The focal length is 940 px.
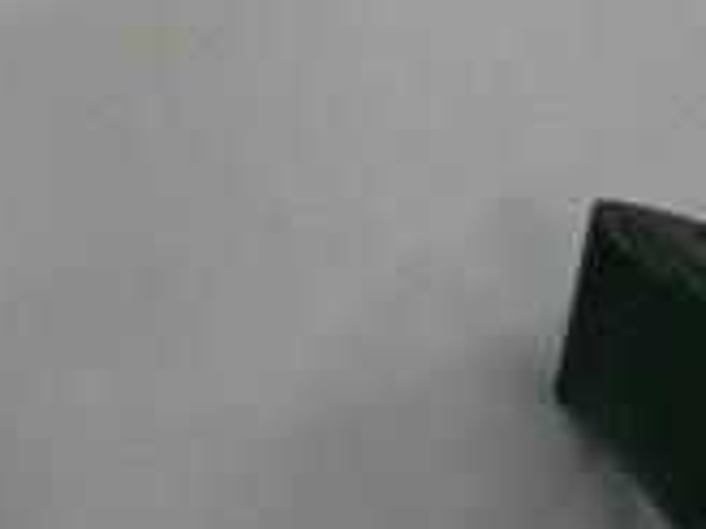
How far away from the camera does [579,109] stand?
0.436ft

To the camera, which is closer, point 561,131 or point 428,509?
point 428,509

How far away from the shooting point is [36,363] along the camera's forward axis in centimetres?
10.1

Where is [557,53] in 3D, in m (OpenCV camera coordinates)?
(0.027, -0.029, 0.136)

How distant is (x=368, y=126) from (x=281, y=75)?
0.013 meters

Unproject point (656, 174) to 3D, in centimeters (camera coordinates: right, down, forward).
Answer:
(3.7, -1.2, 13.1)

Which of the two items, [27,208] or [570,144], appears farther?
[570,144]

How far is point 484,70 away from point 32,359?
0.072 m

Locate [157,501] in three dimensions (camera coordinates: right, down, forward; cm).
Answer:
(-2.1, 2.5, 9.8)

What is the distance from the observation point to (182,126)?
0.389 feet

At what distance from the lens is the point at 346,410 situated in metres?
0.107

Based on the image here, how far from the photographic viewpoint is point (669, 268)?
81 millimetres

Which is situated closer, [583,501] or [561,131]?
[583,501]

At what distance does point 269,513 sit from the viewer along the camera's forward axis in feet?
0.329

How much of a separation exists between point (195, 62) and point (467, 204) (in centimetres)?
4.0

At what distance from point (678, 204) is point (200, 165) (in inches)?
2.38

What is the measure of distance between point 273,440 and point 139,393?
0.016 metres

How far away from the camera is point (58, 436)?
0.098 metres

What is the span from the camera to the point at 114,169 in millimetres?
114

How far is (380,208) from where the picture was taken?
0.393ft
